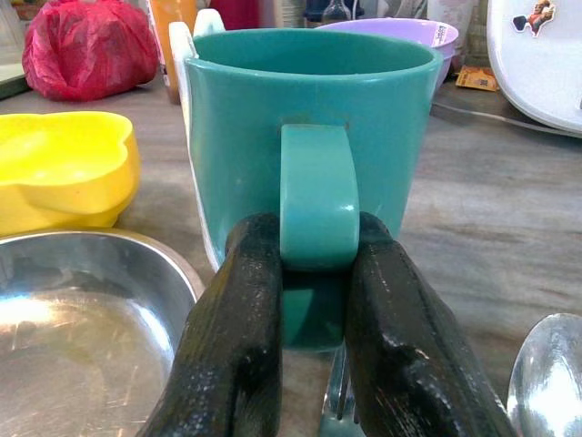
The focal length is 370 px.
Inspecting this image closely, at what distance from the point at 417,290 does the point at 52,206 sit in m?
0.17

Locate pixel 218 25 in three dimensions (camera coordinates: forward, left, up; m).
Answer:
(0.147, 0.029, 0.075)

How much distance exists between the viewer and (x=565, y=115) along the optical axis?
27.0 centimetres

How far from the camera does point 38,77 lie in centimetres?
44.7

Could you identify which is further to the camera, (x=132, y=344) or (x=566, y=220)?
(x=566, y=220)

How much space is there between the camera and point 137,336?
14.8cm

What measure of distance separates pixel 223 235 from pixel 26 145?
0.19 meters

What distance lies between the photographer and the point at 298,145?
0.274 feet

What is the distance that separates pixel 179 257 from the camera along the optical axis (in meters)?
0.15

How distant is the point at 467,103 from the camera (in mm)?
381

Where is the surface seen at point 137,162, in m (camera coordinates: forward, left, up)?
(0.205, 0.085, 0.028)

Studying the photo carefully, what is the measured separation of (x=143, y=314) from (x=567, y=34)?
0.34 meters

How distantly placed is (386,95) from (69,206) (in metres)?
0.15

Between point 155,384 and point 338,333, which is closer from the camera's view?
point 338,333

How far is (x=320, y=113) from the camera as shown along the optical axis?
0.290 feet

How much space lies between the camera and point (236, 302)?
0.201 ft

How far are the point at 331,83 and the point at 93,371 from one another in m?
0.13

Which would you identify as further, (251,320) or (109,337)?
(109,337)

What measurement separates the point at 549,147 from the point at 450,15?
0.24m

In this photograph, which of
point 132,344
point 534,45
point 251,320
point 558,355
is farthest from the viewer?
point 534,45

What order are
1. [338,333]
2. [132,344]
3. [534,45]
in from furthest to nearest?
[534,45]
[132,344]
[338,333]

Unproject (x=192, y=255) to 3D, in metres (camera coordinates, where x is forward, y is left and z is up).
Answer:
(0.195, 0.052, -0.023)

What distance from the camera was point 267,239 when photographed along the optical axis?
0.260ft
